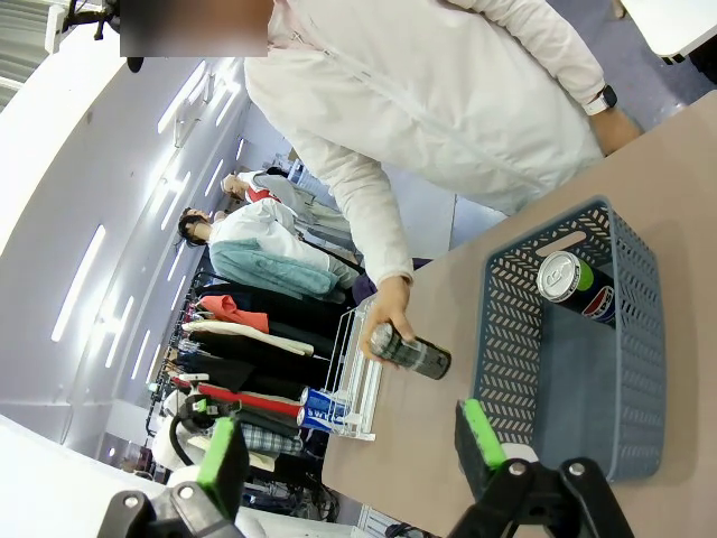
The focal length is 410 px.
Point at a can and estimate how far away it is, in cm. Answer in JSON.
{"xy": [417, 355], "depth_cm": 68.4}
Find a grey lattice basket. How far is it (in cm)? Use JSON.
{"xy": [571, 386], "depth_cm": 47.5}
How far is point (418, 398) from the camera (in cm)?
81.5
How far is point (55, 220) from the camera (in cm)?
244.5
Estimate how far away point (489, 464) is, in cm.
9.6
